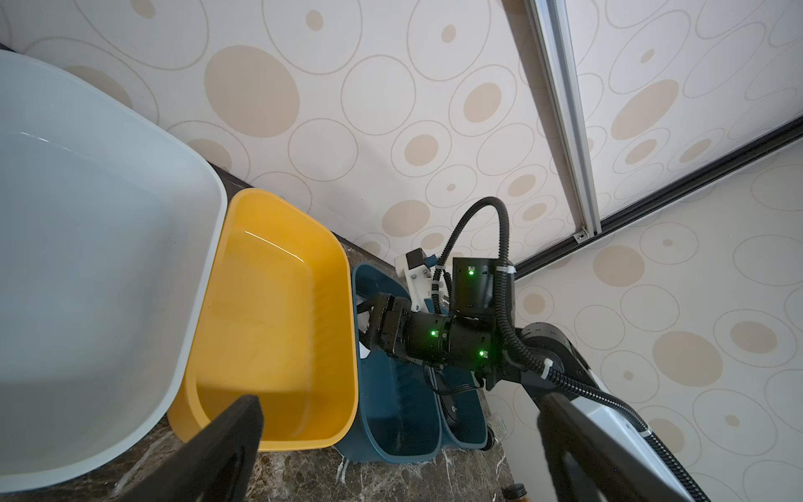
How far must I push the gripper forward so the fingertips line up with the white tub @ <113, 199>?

0.180 m

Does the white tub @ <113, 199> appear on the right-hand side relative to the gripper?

no

